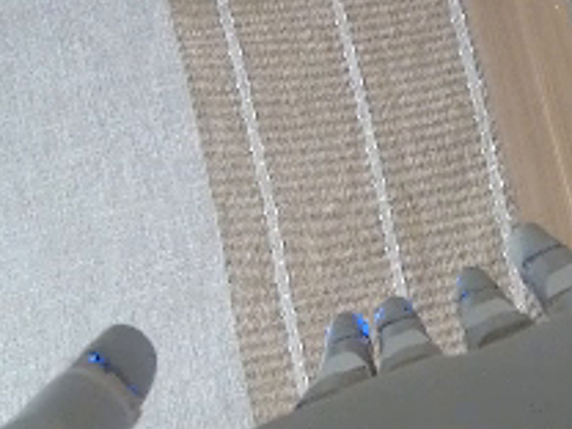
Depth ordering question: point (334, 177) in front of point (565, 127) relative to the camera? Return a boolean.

False

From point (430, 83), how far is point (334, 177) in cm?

The vector from point (430, 83) to point (334, 177) has a length of 11.9 cm.

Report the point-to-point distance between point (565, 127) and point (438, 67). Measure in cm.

The estimated distance from point (438, 67) to point (565, 127) is 21.4 cm.

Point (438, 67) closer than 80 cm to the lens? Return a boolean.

True

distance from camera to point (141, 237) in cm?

Measured from the camera, point (141, 237) is 59.4 cm away.

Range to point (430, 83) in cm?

In this image, the depth of point (430, 83) is roughly 55.4 cm.

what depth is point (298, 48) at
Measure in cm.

From where the picture was taken, point (298, 48) is about 57.3 cm away.

